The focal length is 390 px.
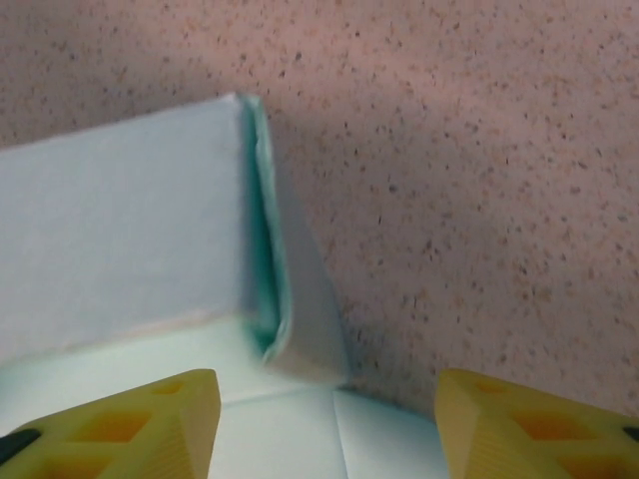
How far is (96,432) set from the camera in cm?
6.9

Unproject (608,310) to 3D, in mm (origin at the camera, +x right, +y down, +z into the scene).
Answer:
(106, 25, 143)

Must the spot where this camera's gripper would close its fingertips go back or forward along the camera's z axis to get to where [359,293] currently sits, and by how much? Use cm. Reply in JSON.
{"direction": "forward", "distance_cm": 6.0}

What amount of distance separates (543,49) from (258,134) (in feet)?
0.560

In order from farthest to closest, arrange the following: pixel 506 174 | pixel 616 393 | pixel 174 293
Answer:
1. pixel 506 174
2. pixel 616 393
3. pixel 174 293

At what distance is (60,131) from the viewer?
18.7 centimetres

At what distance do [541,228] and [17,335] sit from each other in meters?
0.164

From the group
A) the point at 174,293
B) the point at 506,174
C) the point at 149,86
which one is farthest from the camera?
the point at 149,86

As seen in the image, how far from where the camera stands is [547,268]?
5.84 inches

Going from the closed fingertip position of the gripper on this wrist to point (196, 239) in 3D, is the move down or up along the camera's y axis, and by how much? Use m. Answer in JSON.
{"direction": "up", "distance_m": 0.035}

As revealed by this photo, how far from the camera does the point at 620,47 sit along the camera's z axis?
16.9cm

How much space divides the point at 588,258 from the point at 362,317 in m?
0.089

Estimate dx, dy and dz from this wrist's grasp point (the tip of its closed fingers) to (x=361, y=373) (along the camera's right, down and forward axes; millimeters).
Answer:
(14, 14, 53)

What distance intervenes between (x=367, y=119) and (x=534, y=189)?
7.5 cm

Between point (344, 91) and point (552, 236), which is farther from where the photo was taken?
point (344, 91)

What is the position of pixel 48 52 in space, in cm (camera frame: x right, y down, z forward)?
(-14.1, -9.9, 20.0)

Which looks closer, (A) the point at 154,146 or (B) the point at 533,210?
(A) the point at 154,146

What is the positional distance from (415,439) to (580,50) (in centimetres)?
17.8

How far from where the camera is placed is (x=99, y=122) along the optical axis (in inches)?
7.32

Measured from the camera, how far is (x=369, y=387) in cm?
14.4

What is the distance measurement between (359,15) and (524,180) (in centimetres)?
11.0

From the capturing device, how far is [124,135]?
62 mm

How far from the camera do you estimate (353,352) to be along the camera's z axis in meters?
0.148

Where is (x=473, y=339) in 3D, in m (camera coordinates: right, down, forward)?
(0.057, 0.036, 0.145)

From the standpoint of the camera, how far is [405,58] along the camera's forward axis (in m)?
0.178

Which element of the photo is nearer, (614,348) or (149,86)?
(614,348)

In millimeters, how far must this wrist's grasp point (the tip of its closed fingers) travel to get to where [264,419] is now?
64
